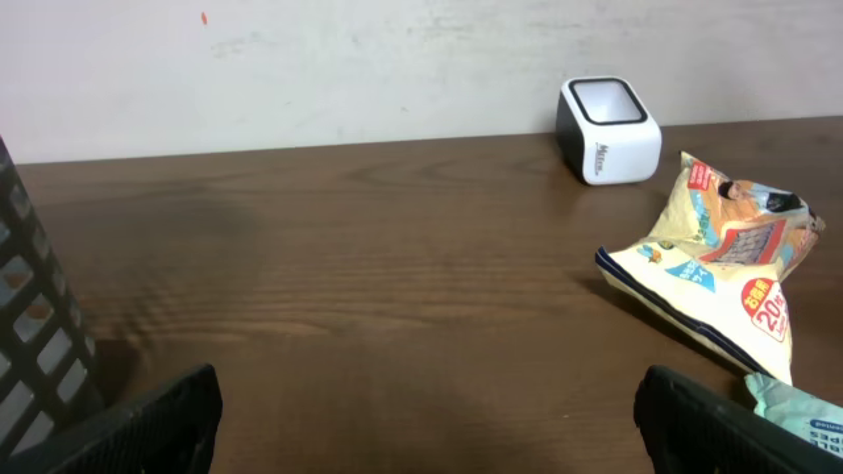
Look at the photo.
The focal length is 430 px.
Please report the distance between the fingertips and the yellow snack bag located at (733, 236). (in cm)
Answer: 34.1cm
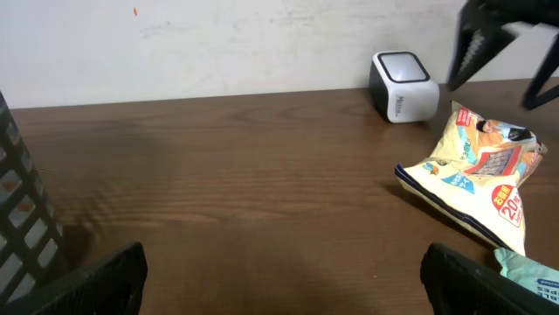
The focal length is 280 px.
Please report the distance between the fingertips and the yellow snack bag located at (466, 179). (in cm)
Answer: 29.4cm
